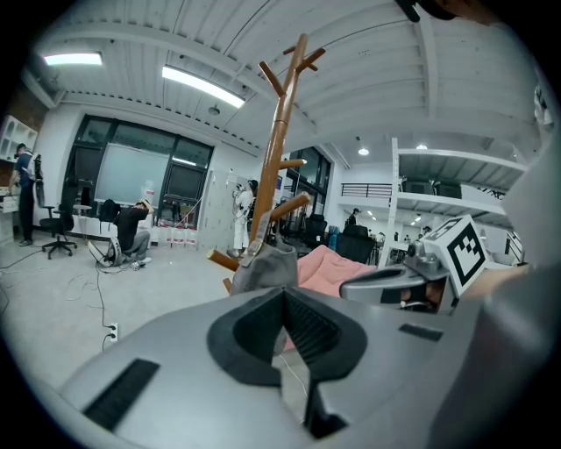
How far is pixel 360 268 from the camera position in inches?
34.49

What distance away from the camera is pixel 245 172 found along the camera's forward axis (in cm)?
325.2

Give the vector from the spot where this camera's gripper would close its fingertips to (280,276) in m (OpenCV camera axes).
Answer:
(-0.009, 0.024, 0.074)

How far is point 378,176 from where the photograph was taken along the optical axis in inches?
216.60

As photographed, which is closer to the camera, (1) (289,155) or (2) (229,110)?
(2) (229,110)

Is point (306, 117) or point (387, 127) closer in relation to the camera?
point (387, 127)

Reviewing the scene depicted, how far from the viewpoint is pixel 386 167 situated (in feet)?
16.932

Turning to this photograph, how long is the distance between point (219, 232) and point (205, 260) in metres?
0.673

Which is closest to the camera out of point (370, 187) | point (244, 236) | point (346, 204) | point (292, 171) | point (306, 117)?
point (306, 117)

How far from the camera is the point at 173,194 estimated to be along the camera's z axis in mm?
2444

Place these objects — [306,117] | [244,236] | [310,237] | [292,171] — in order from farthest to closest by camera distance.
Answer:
1. [292,171]
2. [310,237]
3. [244,236]
4. [306,117]

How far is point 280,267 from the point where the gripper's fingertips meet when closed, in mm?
75

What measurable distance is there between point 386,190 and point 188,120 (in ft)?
25.288

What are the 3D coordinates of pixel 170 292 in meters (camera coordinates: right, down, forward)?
(-1.189, 0.741, 1.073)

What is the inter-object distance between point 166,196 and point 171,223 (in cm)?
59.9

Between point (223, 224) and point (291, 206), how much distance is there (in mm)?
2742

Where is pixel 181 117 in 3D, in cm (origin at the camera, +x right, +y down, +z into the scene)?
(-207.2, -221.9, 190.6)

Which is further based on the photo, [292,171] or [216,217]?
[292,171]

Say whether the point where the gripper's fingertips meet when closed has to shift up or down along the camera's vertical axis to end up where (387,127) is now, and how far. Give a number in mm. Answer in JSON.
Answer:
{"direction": "up", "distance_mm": 1419}

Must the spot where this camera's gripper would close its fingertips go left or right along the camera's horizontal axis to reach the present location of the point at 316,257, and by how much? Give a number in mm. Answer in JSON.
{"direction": "right", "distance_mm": 303}

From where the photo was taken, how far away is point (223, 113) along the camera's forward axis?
1965mm

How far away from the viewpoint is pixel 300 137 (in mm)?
2241

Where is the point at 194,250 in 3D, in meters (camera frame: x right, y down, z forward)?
(-1.800, 0.551, 2.415)

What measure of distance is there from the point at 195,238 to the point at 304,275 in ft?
8.019

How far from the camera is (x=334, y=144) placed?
4.917m

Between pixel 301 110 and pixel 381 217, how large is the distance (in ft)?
23.683

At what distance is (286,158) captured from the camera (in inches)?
157.43
